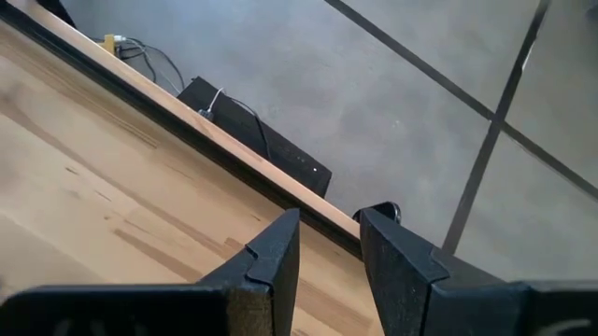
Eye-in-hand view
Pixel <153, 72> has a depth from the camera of 1.32 meters.
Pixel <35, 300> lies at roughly 0.03 meters from the camera.
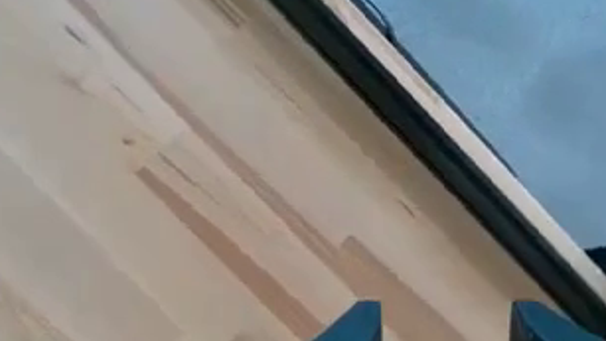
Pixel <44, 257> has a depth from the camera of 0.38 meters.
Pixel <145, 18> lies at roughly 0.43 meters from the camera.
